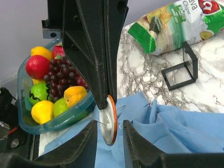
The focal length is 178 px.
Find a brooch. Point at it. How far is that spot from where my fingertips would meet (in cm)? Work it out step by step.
Where the fingertips would meet: pixel (109, 124), depth ≈ 14.9 cm
Brooch: pixel (109, 120), depth ≈ 14.1 cm
Ahead = object depth - fingertip depth = 14.1 - 14.9 = -0.8 cm
Right of the fingertips ≈ 0.0 cm
Down from the fingertips ≈ -0.4 cm
Total distance = sqrt(ahead^2 + right^2 + down^2) = sqrt((-0.8)^2 + 0.0^2 + (-0.4)^2) = 0.9 cm
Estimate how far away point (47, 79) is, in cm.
54.8
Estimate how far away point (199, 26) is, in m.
0.47
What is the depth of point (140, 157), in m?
0.07
